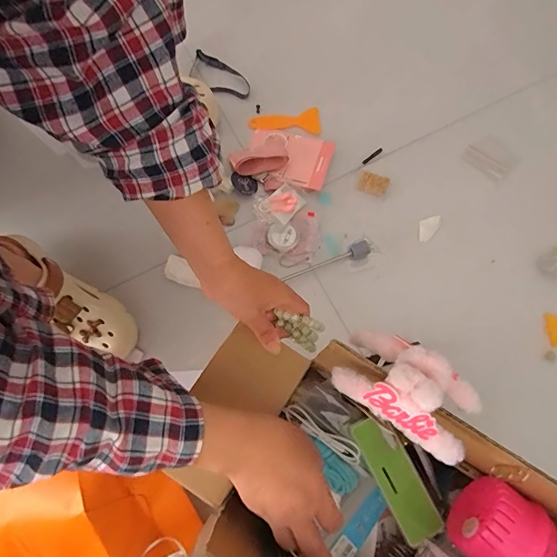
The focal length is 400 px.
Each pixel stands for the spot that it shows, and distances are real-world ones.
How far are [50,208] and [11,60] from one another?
2.248 feet

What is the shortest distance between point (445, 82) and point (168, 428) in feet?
7.090

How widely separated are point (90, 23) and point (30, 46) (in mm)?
44

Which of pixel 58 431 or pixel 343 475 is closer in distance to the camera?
pixel 58 431

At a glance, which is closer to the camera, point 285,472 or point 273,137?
point 285,472

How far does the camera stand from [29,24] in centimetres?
23.2

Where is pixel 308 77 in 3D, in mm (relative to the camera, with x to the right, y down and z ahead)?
(178, -1185, 2387)

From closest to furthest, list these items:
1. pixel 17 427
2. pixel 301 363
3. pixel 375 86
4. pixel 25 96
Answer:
pixel 17 427 < pixel 25 96 < pixel 301 363 < pixel 375 86

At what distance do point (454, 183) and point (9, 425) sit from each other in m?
0.681

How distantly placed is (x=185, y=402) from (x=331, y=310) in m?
0.357

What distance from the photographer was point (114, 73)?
0.282m

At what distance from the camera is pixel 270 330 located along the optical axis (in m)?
0.422

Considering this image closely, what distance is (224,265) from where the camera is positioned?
1.293ft

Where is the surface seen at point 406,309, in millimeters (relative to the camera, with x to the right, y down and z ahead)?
(217, 53, 684)

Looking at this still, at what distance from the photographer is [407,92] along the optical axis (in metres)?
2.038

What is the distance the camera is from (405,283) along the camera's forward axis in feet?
2.263

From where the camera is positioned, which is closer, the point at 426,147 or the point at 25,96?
the point at 25,96

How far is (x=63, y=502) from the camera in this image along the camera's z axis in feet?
1.356

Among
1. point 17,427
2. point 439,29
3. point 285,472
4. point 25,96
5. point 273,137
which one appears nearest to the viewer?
point 17,427

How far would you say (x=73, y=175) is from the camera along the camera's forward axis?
907 mm

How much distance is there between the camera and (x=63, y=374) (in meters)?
0.282

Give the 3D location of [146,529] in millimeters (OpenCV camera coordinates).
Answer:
(-158, 302, 487)

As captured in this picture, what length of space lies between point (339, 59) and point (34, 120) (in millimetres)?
2334
